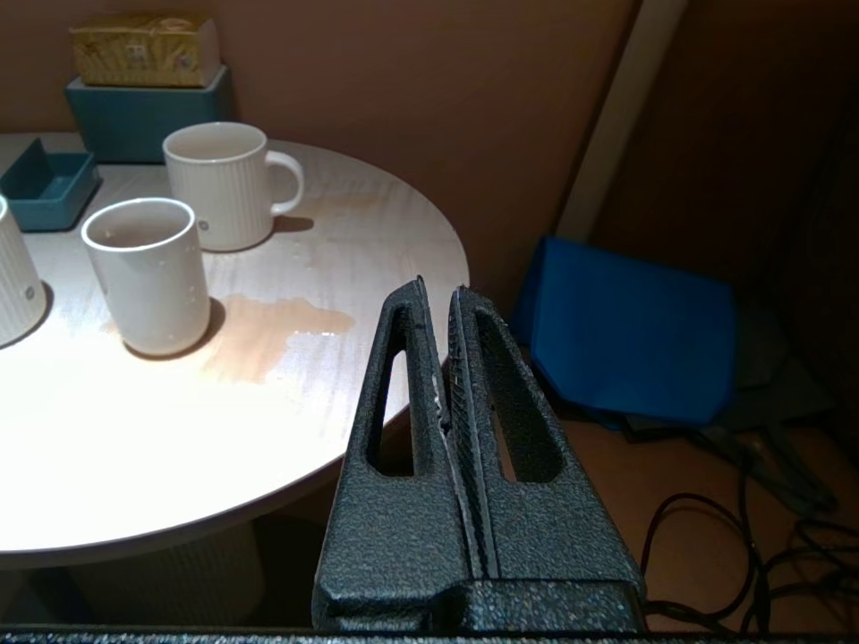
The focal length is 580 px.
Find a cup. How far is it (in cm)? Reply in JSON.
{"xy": [204, 186], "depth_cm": 51.4}
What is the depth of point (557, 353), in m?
0.780
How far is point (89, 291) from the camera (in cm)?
50.6
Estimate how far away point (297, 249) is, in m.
0.570
